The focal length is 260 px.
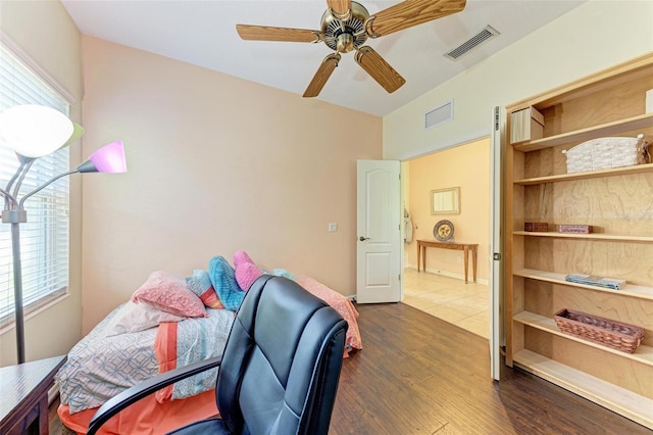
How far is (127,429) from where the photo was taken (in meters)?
1.50

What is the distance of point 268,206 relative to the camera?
3248 mm

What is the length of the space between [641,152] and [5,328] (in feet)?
12.7

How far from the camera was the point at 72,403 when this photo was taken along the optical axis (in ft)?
4.80

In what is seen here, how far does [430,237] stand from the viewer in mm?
5895

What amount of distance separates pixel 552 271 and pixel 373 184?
223 cm

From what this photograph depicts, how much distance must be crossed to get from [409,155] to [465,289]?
8.48 feet

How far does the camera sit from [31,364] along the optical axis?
2.66 ft

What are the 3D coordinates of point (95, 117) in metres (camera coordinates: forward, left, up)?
(2.40, 2.17, 0.93)

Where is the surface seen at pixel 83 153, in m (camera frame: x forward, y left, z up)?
(2.37, 2.25, 0.59)

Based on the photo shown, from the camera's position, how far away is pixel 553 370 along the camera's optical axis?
198cm

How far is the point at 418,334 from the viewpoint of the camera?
9.07ft

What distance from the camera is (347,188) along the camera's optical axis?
12.4 feet

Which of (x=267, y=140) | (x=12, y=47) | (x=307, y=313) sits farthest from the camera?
(x=267, y=140)

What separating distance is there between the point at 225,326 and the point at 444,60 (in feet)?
10.4

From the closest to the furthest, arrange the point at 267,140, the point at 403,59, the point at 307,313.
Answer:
the point at 307,313 → the point at 403,59 → the point at 267,140

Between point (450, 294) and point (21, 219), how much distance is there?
4.68 metres

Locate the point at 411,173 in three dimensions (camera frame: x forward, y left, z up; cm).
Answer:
(640, -213, 111)

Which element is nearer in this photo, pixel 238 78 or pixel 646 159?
pixel 646 159

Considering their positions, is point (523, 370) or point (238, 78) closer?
point (523, 370)

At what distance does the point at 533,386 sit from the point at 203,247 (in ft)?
10.6

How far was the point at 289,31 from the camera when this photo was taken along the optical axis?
1.58m
